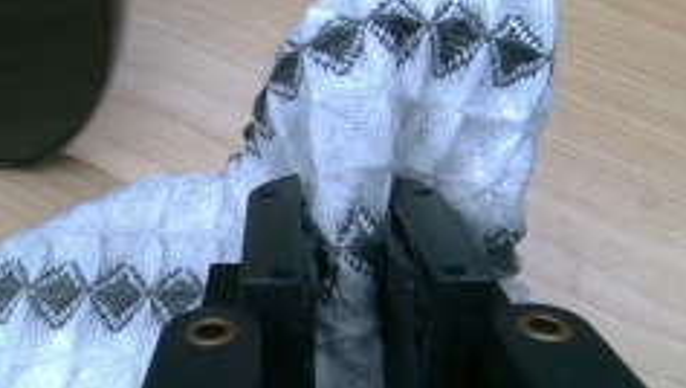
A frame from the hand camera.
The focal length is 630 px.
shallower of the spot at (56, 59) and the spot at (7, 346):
The spot at (7, 346).
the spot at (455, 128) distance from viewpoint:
9.4 centimetres.
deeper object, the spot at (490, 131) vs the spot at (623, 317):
The spot at (623, 317).
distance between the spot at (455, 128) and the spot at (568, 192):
10.6 centimetres.
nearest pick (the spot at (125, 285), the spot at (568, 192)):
The spot at (125, 285).
